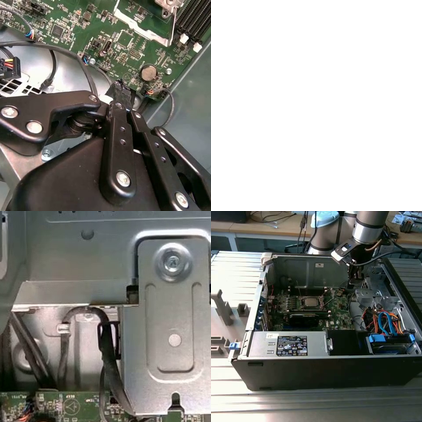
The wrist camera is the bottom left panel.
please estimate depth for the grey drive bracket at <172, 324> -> 15.3 cm
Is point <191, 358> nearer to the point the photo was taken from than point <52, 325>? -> yes
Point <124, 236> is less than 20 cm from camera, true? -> yes
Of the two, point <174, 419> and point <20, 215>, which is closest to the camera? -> point <20, 215>
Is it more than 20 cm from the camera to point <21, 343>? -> yes
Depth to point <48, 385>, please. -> 24.6 cm
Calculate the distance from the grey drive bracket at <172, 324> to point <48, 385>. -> 12.9 cm
